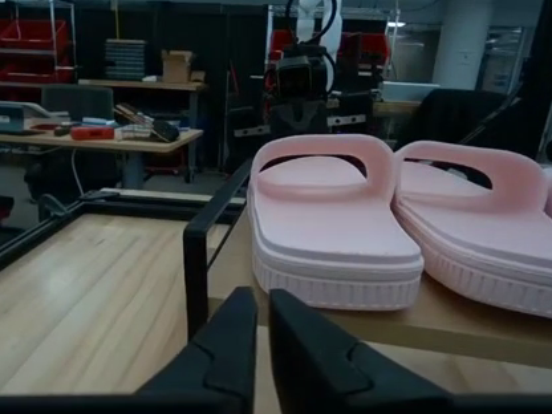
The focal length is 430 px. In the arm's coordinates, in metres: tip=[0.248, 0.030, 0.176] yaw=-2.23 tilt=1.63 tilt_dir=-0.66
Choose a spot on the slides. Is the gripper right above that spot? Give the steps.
Slides: pixel (335, 212)
Going straight down, the gripper lands: below the picture
Gap right in the picture ~ 0.054 m
Gap up in the picture ~ 0.139 m
Picture right, in the arm's axes = (cos(yaw), sin(yaw)) = (cos(-2.23), sin(-2.23)) = (-0.612, -0.790)
Picture up, in the arm's axes = (-sin(yaw), cos(yaw)) = (0.790, -0.612)
Move = gap right * picture right + gap up * picture up = 0.054 * (-0.612, -0.790) + 0.139 * (0.790, -0.612) = (0.077, -0.128) m
Target = tip + move = (0.248, 0.030) + (0.077, -0.128) = (0.325, -0.098) m
Length of the move = sqrt(0.077**2 + (-0.128)**2) = 0.149 m
Lined up (within 0.02 m)? 0.149 >= 0.02, so no
